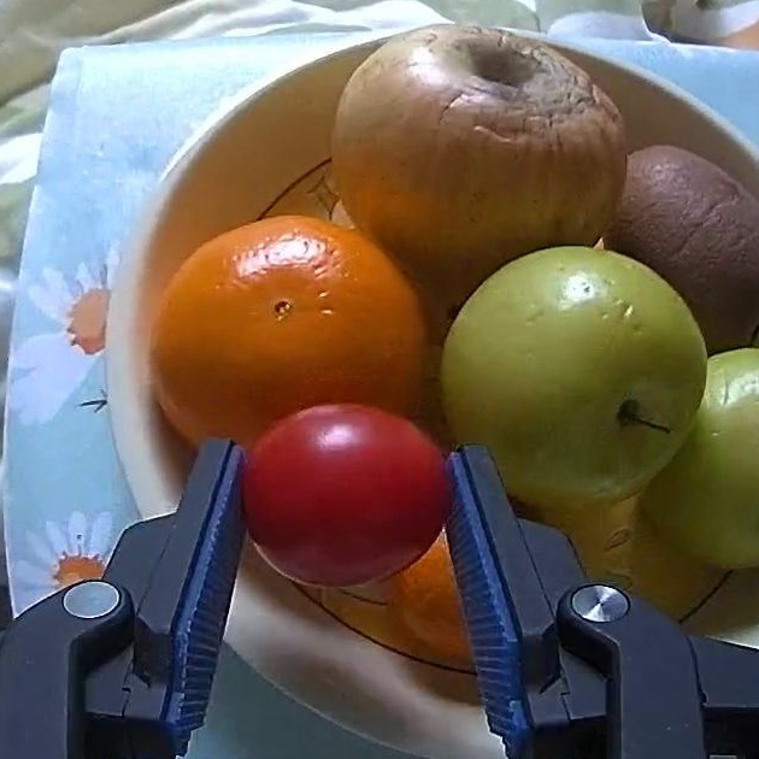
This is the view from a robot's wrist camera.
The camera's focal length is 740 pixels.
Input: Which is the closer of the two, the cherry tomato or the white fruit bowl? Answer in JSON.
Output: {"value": "cherry tomato"}
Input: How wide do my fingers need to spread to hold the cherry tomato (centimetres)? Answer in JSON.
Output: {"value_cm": 3.1}
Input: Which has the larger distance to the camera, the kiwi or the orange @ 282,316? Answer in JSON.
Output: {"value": "kiwi"}
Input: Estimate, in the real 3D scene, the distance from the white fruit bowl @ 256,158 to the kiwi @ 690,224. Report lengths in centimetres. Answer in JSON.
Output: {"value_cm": 11.7}
